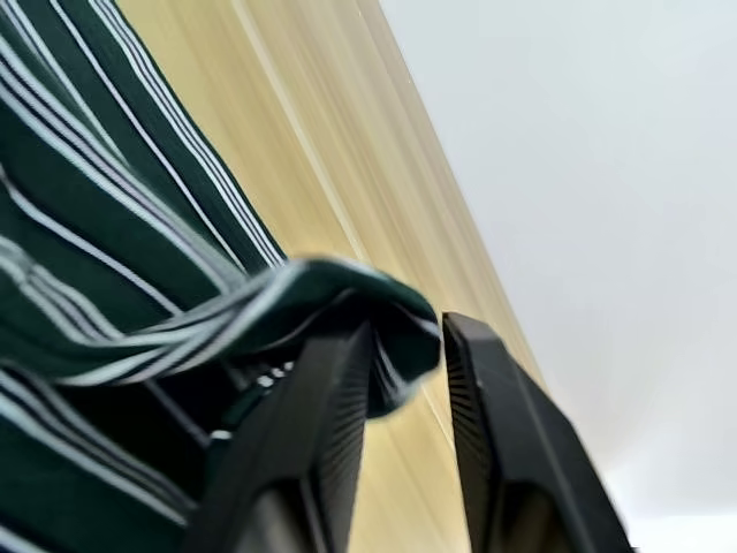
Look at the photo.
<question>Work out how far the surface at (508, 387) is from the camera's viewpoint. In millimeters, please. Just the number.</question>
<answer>66</answer>
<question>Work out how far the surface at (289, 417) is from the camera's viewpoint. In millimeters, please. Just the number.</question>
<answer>64</answer>
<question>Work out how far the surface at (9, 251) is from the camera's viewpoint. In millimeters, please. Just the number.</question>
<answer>120</answer>
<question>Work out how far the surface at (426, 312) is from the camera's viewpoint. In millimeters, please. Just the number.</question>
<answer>97</answer>
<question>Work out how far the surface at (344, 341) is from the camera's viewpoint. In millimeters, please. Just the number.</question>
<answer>76</answer>
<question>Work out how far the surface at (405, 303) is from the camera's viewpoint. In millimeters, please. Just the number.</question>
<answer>94</answer>
